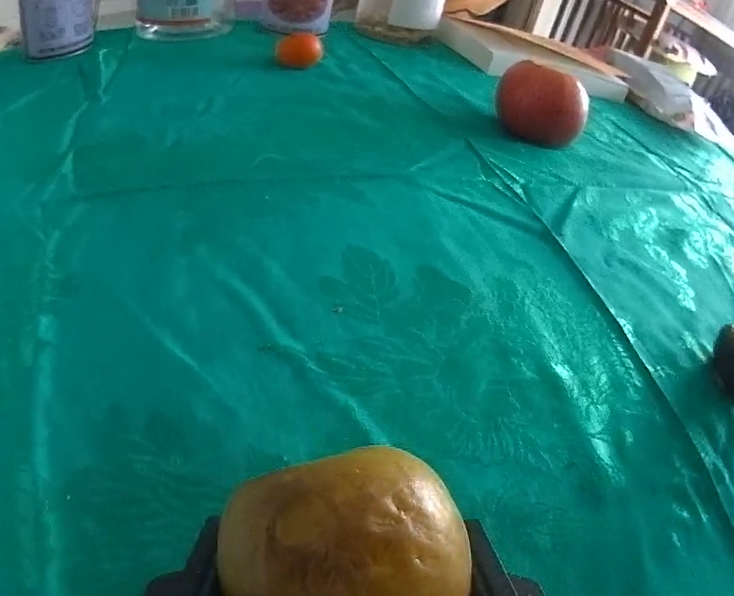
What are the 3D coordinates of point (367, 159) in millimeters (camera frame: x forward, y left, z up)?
(280, 0, 77)

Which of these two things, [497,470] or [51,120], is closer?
[497,470]

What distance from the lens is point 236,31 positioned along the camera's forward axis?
426mm

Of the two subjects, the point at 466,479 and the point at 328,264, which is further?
the point at 328,264

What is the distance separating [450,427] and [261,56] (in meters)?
0.34

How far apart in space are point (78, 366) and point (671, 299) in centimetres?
28.7

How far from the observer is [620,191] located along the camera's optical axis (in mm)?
340

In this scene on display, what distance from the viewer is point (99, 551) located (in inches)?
4.44

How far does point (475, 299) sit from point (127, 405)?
0.461ft

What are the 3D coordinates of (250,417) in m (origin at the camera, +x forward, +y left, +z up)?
(0.153, 0.036, -0.036)

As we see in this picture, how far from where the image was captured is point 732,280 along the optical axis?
301 millimetres

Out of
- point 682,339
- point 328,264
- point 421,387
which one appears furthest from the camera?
point 682,339

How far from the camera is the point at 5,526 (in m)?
0.11

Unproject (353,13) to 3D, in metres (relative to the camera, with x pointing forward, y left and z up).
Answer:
(0.494, 0.010, 0.305)

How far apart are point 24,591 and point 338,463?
97 mm

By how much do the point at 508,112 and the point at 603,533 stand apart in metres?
0.29

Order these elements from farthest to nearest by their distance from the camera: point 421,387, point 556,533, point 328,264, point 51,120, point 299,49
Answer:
point 299,49 → point 51,120 → point 328,264 → point 421,387 → point 556,533

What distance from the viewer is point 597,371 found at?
0.20m

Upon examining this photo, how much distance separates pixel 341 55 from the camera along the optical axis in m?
0.41

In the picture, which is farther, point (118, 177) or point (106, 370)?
point (118, 177)

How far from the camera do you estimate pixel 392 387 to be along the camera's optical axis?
0.17 meters

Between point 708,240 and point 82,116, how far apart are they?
433 millimetres

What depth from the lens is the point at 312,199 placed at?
0.24 metres
